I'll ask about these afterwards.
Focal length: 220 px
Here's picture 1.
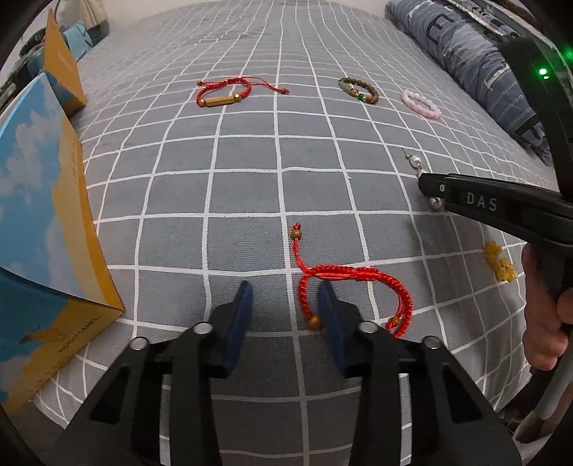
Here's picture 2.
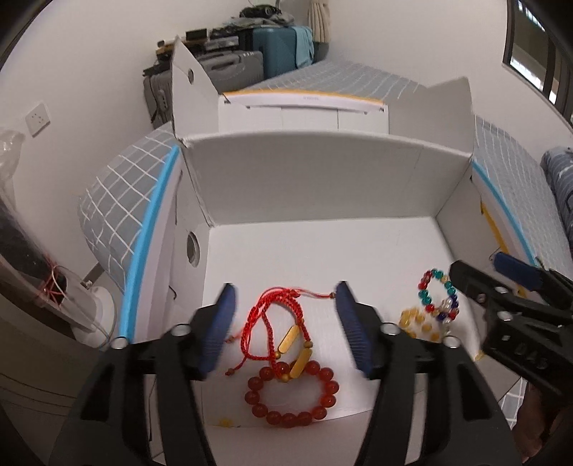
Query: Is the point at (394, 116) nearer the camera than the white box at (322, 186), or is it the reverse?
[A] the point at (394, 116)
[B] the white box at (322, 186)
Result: B
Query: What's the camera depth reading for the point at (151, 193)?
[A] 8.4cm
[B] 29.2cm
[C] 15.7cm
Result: B
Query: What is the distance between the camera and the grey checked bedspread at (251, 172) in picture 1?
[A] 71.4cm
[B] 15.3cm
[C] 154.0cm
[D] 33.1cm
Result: B
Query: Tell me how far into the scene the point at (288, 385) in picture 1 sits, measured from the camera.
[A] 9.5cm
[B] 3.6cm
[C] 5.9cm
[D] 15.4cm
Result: A
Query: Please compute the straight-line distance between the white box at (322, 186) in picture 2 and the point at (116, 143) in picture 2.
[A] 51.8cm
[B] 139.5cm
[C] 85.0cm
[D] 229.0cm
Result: C
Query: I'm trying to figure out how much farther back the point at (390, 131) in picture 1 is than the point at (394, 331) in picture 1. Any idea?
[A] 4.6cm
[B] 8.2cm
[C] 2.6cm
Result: B
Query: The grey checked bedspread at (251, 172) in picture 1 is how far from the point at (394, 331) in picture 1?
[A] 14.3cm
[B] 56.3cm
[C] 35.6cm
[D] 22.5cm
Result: A
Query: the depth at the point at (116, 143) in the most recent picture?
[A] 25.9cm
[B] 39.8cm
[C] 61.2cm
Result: C
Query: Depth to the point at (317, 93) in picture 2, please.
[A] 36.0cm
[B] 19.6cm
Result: A
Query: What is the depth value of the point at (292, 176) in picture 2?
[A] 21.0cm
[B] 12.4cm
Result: A
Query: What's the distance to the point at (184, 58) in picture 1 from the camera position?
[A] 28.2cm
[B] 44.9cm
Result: A
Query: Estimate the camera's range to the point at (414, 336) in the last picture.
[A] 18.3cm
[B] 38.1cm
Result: A
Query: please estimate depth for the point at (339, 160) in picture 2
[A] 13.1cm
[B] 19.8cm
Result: B
